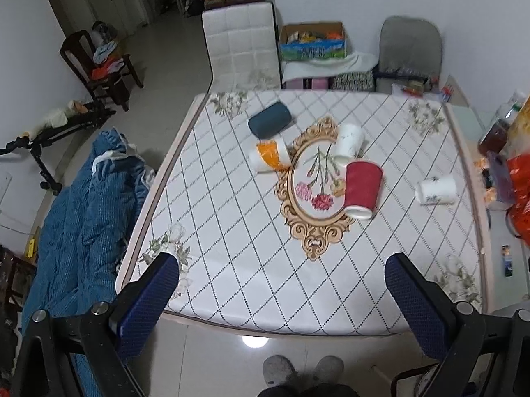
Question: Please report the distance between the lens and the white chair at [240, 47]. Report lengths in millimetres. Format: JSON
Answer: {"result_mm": 1278}

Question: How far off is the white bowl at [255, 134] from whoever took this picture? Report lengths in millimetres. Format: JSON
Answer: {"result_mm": null}

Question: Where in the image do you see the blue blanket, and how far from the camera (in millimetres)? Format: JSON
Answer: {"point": [86, 222], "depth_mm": 866}

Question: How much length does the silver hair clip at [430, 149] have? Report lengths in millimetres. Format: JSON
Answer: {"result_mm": null}

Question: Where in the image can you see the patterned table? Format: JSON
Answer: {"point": [238, 271]}

